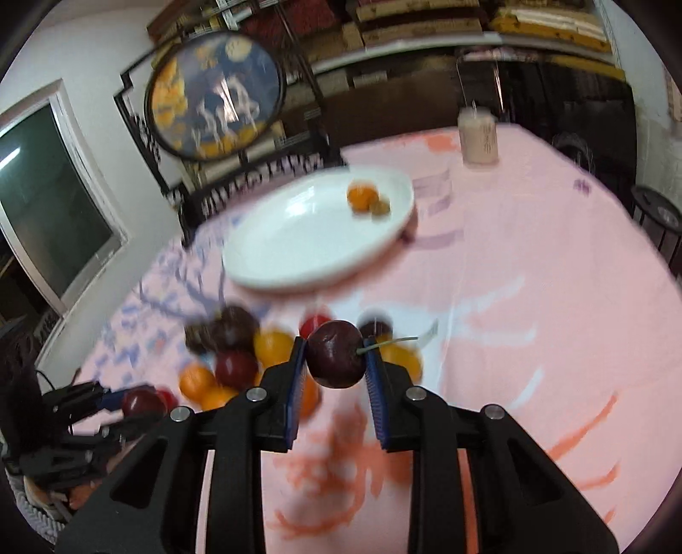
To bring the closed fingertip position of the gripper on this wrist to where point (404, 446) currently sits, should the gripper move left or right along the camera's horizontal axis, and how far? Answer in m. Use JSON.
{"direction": "right", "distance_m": 0.019}

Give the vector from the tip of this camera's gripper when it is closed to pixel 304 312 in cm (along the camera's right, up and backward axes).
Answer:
(-3.3, 0.4, -12.0)

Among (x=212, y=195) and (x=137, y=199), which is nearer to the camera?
(x=212, y=195)

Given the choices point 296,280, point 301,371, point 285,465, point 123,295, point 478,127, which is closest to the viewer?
point 301,371

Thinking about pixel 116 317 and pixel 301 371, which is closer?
pixel 301 371

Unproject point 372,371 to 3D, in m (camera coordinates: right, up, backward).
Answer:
(0.013, -0.036, -0.096)

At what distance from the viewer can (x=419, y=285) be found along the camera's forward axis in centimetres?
22.6

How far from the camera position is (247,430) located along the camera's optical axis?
62 millimetres

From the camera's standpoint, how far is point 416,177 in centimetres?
38.2

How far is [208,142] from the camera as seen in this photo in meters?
0.446

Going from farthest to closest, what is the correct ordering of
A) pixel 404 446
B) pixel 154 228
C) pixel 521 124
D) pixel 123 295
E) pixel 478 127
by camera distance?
pixel 521 124 → pixel 154 228 → pixel 123 295 → pixel 478 127 → pixel 404 446

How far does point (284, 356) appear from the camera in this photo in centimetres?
19.3

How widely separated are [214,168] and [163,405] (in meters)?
1.477

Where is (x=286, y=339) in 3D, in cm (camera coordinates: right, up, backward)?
(-4.0, -4.8, -19.8)

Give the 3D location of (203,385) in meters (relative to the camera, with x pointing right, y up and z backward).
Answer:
(-0.117, -0.093, -0.193)

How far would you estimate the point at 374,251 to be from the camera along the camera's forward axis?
0.792ft

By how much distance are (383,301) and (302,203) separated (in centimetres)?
24.9

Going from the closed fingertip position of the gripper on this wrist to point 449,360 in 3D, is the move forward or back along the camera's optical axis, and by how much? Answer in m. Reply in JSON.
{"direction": "forward", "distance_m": 0.035}

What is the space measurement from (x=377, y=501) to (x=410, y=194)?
11.43 inches

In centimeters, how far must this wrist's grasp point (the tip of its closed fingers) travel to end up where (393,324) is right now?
8.9

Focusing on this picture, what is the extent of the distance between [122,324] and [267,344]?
1.328 feet

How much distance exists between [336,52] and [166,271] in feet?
3.576

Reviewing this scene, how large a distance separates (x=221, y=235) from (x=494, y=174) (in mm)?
490

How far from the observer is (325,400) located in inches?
6.93

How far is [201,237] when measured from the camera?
0.513 metres

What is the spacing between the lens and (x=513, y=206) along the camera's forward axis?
254 mm

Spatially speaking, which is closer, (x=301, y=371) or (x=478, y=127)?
(x=301, y=371)
